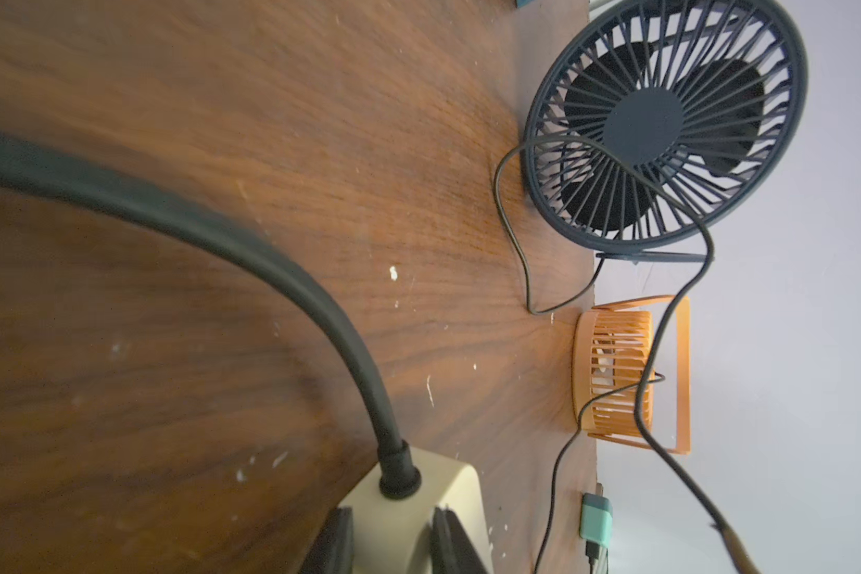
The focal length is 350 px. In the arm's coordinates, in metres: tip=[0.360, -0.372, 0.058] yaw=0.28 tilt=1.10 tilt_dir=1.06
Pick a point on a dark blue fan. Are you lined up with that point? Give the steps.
Dark blue fan: pixel (667, 112)
Spot straight below the gripper: (389, 514)
Offset right in the picture ≈ 0.151 m
Offset up in the picture ≈ 0.178 m
Picture right, in the arm's axes = (cos(yaw), sin(yaw)) = (cos(0.28), sin(0.28)) = (0.961, 0.276)
Picture up, in the arm's axes = (-sin(yaw), cos(yaw)) = (-0.276, 0.961)
Move = offset right · picture right + offset up · picture up = 0.151 · (0.961, 0.276) + 0.178 · (-0.276, 0.961) = (0.096, 0.213) m
Goal = tip + move = (0.360, -0.372) + (0.096, 0.213) = (0.456, -0.159) m
Length of the move = √(0.096² + 0.213²) = 0.234 m
Lined up (within 0.02 m)? 0.234 ≥ 0.02, so no
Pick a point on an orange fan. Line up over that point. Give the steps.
Orange fan: pixel (613, 379)
Spot straight below the gripper: (389, 514)
Offset right in the picture ≈ 0.335 m
Offset up in the picture ≈ 0.043 m
Picture right, in the arm's axes = (cos(yaw), sin(yaw)) = (cos(0.28), sin(0.28)) = (0.961, 0.276)
Picture up, in the arm's axes = (-sin(yaw), cos(yaw)) = (-0.276, 0.961)
Move = offset right · picture right + offset up · picture up = 0.335 · (0.961, 0.276) + 0.043 · (-0.276, 0.961) = (0.310, 0.134) m
Goal = tip + move = (0.360, -0.372) + (0.310, 0.134) = (0.670, -0.238) m
Length of the move = √(0.310² + 0.134²) = 0.338 m
Lined up already (within 0.02 m)? 0.338 ≥ 0.02, so no
